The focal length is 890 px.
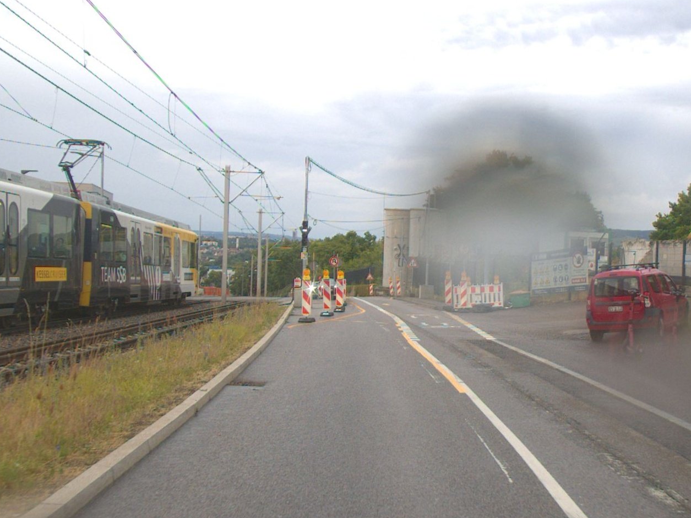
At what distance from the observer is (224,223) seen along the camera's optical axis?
5164 centimetres

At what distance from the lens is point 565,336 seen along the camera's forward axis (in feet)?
77.1

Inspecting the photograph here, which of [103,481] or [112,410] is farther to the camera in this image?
[112,410]

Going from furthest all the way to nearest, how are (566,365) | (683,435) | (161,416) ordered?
(566,365) > (161,416) > (683,435)

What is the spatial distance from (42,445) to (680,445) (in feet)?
18.5

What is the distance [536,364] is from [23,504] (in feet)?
37.6

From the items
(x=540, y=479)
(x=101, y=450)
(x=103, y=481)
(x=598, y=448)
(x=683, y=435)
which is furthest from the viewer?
(x=683, y=435)

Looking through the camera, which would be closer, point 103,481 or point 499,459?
point 103,481

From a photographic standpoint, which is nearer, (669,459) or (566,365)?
(669,459)

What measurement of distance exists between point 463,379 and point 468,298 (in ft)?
77.8

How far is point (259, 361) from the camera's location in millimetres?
16413

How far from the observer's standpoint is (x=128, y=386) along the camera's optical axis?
1069 cm

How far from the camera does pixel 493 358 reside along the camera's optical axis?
1721 cm

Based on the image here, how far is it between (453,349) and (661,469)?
39.8 ft

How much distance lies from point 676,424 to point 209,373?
6.91 m

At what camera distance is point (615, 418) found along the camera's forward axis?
9955 mm

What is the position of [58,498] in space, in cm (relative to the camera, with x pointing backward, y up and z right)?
(-596, -150, -188)

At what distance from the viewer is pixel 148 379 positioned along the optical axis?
12.0m

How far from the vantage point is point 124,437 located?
26.7 ft

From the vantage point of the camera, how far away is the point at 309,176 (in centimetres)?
4226

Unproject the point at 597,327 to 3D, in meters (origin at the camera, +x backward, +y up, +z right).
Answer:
(-20.41, -1.52, 5.88)

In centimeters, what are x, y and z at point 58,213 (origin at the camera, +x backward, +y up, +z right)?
(-2436, 116, -762)

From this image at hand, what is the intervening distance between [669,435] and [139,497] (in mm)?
5288
